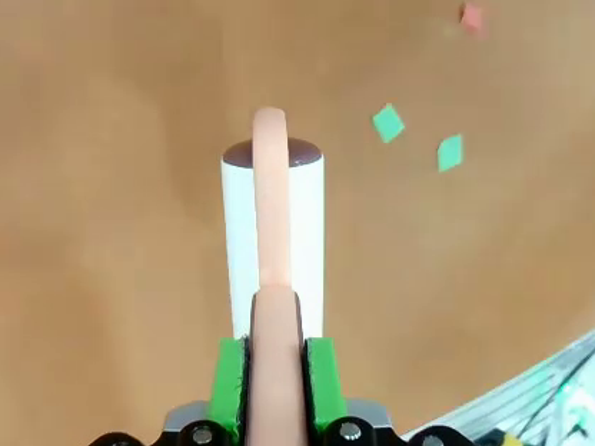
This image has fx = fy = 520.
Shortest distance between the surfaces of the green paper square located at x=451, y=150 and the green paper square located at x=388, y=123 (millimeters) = 42 mm
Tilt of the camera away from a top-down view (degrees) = 28 degrees
